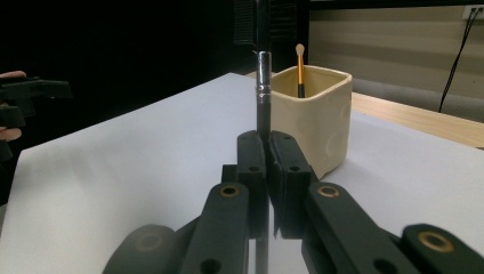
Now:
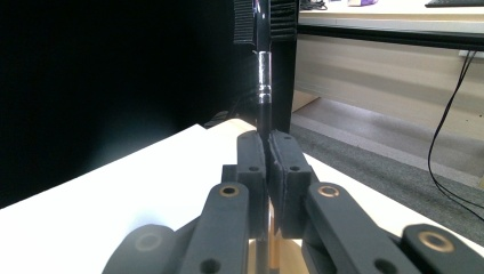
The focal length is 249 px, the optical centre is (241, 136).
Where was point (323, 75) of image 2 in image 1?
[334, 53]
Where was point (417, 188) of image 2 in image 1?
hidden
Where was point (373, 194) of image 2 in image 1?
[371, 99]
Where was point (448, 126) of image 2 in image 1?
[454, 89]
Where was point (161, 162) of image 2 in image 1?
[206, 94]
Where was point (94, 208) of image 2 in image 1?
[163, 118]
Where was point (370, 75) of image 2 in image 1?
[378, 48]
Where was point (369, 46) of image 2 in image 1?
[376, 20]
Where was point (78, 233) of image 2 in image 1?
[156, 129]
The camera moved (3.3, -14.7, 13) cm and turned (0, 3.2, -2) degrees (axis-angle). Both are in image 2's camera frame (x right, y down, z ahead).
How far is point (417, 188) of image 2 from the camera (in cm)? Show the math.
Match in image 1: hidden, so can't triangulate
Depth ≈ 118.6 cm
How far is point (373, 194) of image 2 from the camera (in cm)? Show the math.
Match in image 1: (371, 99)
Lens distortion: small
Corrected for the turn = (371, 99) rotated by (0, -3.2, 2) degrees = (355, 104)
Parallax in y = 104 − 194 = -90 px
Pixels from centre = 104 − 136 = -32 px
Depth = (focal length × move down − pixels from centre × move ahead) ÷ parallax = (249 × (-14.7) − (-32) × 13) ÷ (-90) = (-3660.3 − (-416)) ÷ (-90) = -3244.3 ÷ (-90) = 36.0 cm
